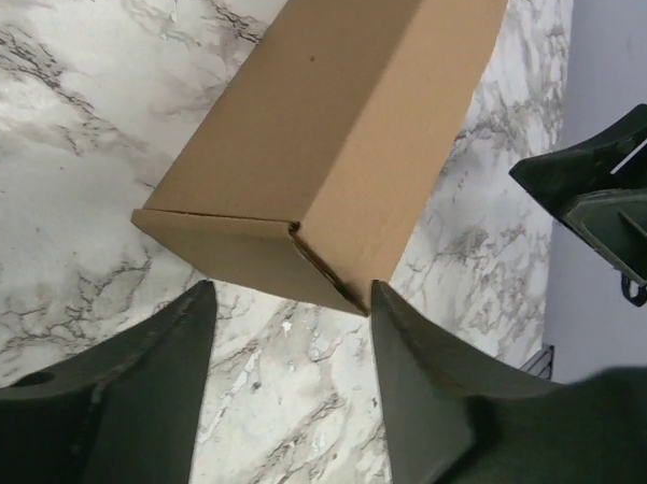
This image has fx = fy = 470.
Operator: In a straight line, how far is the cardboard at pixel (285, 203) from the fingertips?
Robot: 2.9 cm
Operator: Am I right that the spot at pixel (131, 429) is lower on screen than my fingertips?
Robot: yes
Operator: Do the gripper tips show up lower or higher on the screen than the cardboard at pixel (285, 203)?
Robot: lower
